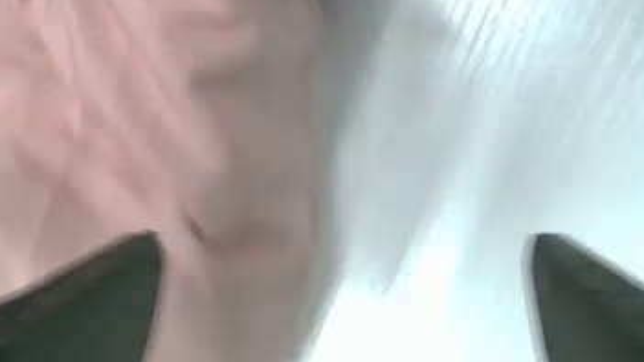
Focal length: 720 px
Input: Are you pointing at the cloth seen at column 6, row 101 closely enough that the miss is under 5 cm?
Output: no
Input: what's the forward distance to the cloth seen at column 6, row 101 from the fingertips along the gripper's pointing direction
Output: 5.8 cm
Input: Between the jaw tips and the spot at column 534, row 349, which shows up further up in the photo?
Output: the jaw tips
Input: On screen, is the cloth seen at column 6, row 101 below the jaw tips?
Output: no
